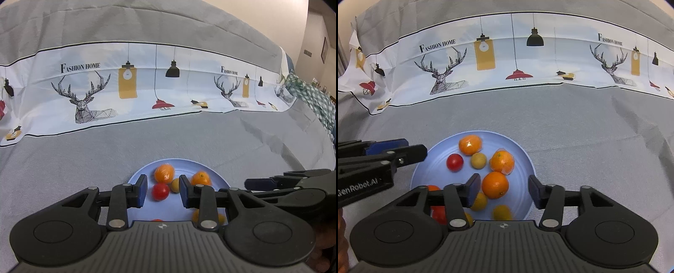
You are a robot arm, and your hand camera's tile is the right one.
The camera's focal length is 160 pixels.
the orange at (495, 184) vs the tomato at (454, 162) nearer camera	The orange
